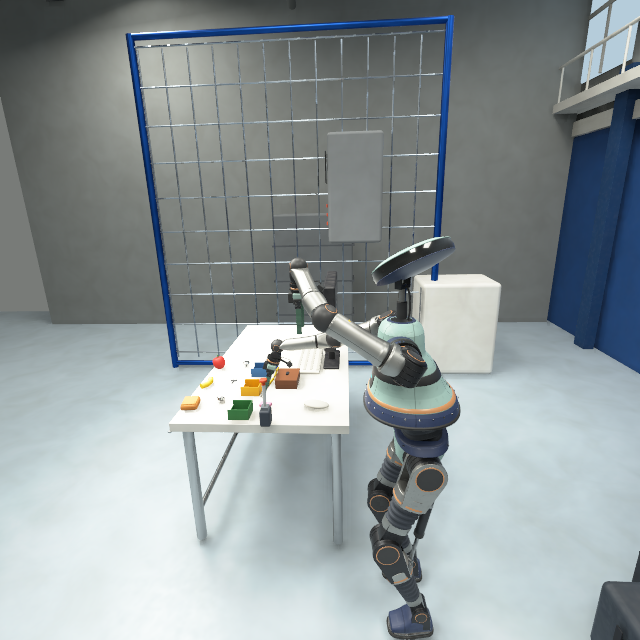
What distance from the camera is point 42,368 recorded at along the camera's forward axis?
4.445 m

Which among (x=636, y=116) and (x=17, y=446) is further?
(x=636, y=116)

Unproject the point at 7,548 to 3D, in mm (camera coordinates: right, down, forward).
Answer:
(-1661, 1214, 2082)

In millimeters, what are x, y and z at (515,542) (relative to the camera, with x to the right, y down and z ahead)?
(1019, 1159, 2041)

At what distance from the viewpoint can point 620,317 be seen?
420.6cm

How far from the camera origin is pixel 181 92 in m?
5.099

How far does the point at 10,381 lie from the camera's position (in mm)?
4126

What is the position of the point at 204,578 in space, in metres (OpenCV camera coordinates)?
(-0.556, 1.245, 1.887)

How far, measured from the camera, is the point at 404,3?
467.2 centimetres

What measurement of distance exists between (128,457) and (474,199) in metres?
4.955

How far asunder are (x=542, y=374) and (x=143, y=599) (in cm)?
383.5

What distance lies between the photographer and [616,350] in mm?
4271

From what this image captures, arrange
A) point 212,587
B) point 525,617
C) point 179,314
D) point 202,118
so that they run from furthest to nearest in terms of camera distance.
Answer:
point 179,314 > point 202,118 > point 212,587 > point 525,617

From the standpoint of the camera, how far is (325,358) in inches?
99.56

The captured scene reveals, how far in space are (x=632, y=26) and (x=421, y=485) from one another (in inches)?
202.70

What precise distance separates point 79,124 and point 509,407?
624.2 cm

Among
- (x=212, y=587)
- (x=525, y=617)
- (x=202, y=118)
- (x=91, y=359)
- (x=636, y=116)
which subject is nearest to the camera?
(x=525, y=617)

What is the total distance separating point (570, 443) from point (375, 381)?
226.9 cm

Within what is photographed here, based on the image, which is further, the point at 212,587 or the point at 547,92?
the point at 547,92

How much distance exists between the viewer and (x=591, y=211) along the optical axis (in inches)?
184.76

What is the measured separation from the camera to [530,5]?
15.092ft

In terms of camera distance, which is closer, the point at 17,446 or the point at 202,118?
the point at 17,446

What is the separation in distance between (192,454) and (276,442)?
109.0 centimetres
